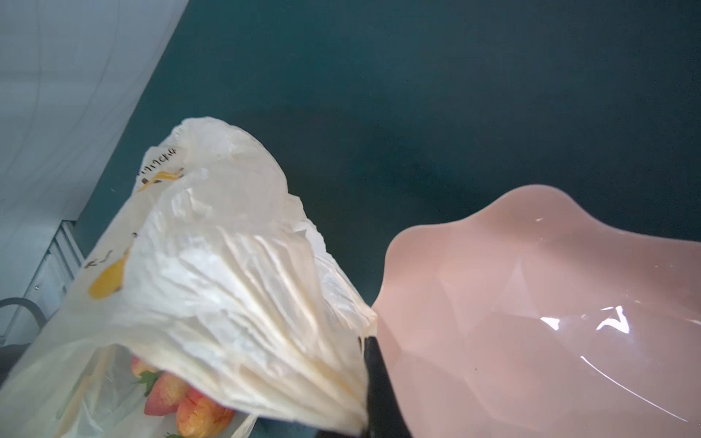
Pixel (306,131) is how far from the empty wavy pink dish at pixel (531,303)?
A: 56.8 cm
B: 29.7 cm
Answer:
B
From this vantage point, how far off is the empty wavy pink dish at pixel (531,303)?
A: 19.8 cm
B: 6.1 cm
C: 10.9 cm
D: 3.3 cm
Answer:
A
Report the depth difference of pixel (240,24) with respect to pixel (581,79).
A: 34.2 cm
B: 19.6 cm
C: 59.5 cm
Answer:
B
Compare pixel (306,131) with pixel (163,101): which one is closer to the camera?
A: pixel (306,131)
B: pixel (163,101)
Answer:
A
